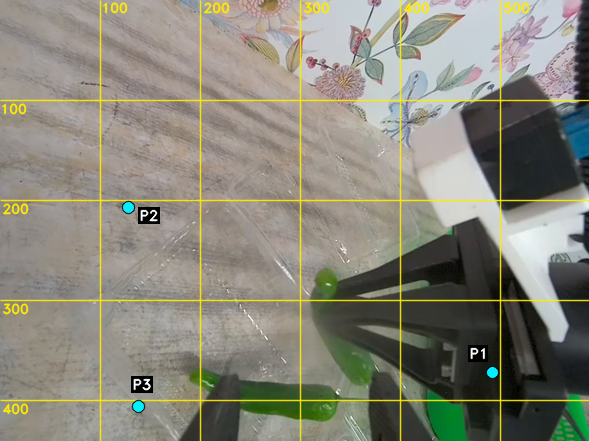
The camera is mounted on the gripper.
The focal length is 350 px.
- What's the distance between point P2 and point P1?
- 10.0 inches
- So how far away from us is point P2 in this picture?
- 10.8 inches
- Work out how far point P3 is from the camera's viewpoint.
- 9.1 inches
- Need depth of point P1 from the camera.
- 5.5 inches
